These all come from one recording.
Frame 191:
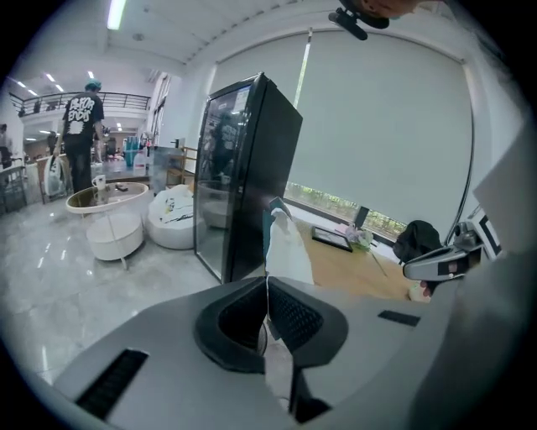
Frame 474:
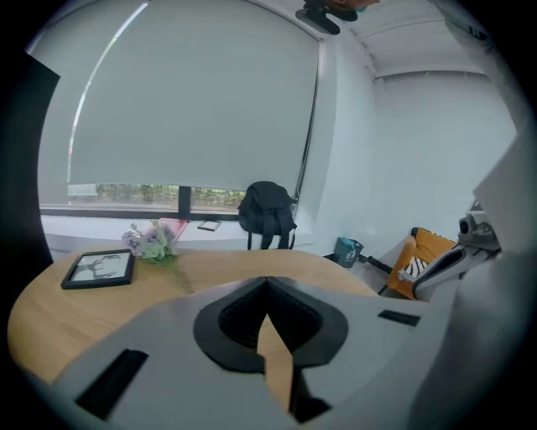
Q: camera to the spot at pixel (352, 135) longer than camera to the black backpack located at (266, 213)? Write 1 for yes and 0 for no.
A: 1
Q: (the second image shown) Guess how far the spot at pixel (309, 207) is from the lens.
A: around 102.9cm
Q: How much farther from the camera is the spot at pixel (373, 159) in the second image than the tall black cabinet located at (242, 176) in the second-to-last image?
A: 78.4cm
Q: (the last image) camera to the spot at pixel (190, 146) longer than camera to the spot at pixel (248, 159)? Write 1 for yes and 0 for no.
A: 0
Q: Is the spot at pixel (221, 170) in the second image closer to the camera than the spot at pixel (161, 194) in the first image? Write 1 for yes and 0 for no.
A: 1
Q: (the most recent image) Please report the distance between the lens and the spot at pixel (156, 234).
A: around 29.0cm
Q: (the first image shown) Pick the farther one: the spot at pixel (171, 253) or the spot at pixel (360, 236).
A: the spot at pixel (171, 253)
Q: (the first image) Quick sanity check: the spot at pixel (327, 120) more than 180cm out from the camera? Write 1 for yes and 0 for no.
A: 0
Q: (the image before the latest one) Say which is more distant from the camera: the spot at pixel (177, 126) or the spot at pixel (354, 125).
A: the spot at pixel (177, 126)
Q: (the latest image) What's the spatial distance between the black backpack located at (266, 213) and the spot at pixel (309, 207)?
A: around 43.8cm
